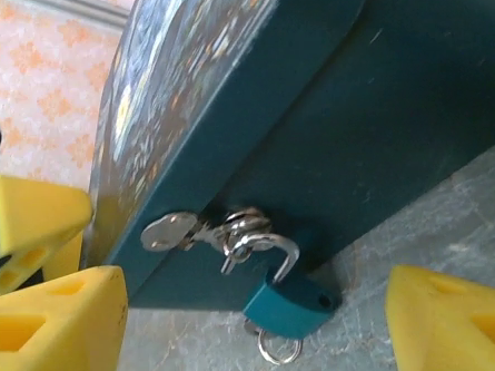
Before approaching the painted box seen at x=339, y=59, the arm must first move 1.5 cm to the right and 4.8 cm up.
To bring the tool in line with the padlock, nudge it right.
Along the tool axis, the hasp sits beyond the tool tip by 2.6 cm.
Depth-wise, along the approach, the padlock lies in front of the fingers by 3.2 cm.
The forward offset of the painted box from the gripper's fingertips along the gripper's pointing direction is 0.9 cm.
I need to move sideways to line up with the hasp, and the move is 0.7 cm to the left.
